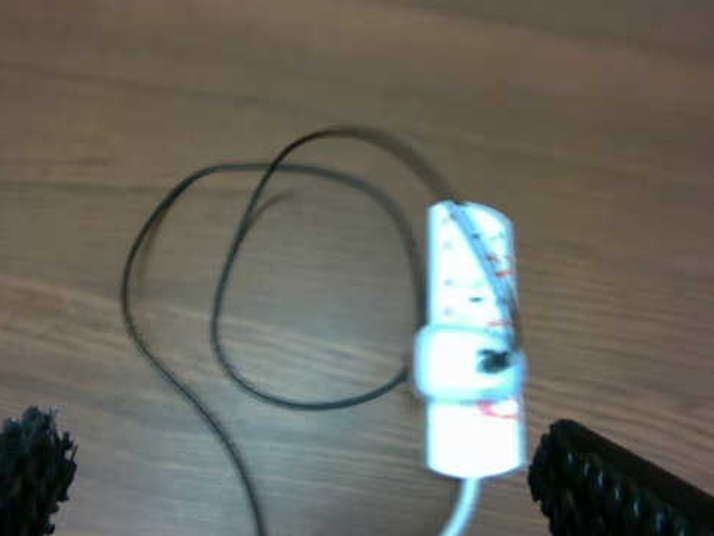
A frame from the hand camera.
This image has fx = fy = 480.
Verify: pixel (x=387, y=474) has smaller depth from the camera than pixel (x=66, y=85). Write 1 for yes and 0 for no. -> 1
How far is pixel (x=78, y=99) from where the picture was taken? -> 436 mm
Estimate the real-world distance between pixel (x=466, y=252) and pixel (x=487, y=197). -> 78 mm
Which has the larger distance to the camera, pixel (x=487, y=197) or pixel (x=485, y=320)? -> pixel (x=487, y=197)
